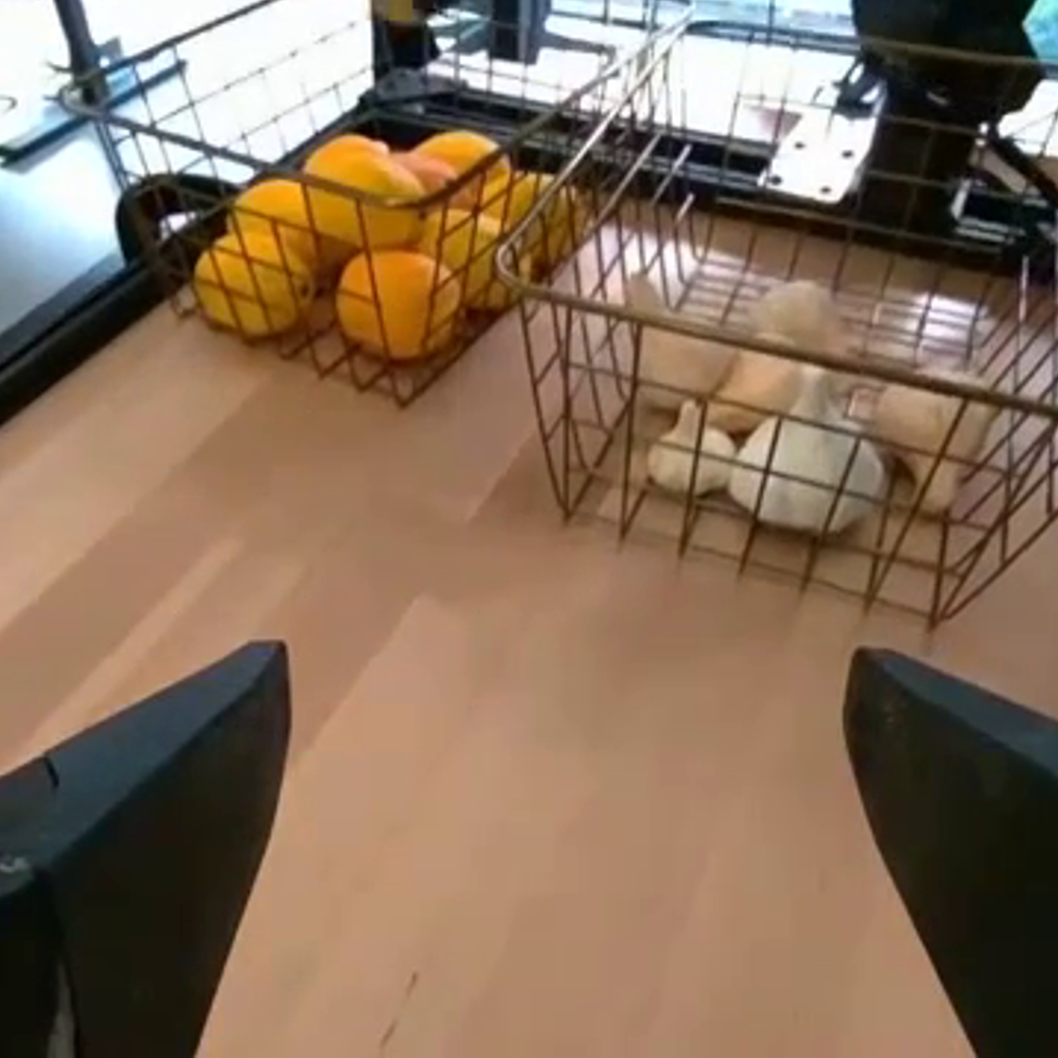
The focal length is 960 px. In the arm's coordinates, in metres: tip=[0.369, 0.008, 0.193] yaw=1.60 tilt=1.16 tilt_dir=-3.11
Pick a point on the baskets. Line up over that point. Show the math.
Baskets: pixel (399, 275)
Going straight down, the gripper lands: below the image
Gap right in the image ~ -0.044 m
Gap up in the image ~ 0.361 m
Image right, in the arm's axes = (cos(yaw), sin(yaw)) = (cos(1.60), sin(1.60)) = (-0.029, 1.000)
Image up, in the arm's axes = (-sin(yaw), cos(yaw)) = (-1.000, -0.029)
Move = gap right * image right + gap up * image up = -0.044 * (-0.029, 1.000) + 0.361 * (-1.000, -0.029) = (-0.360, -0.054) m
Target = tip + move = (0.369, 0.008) + (-0.360, -0.054) = (0.009, -0.046) m
Distance to move = sqrt((-0.360)**2 + (-0.054)**2) = 0.364 m
Lined up already (within 0.02 m)? 0.364 >= 0.02, so no
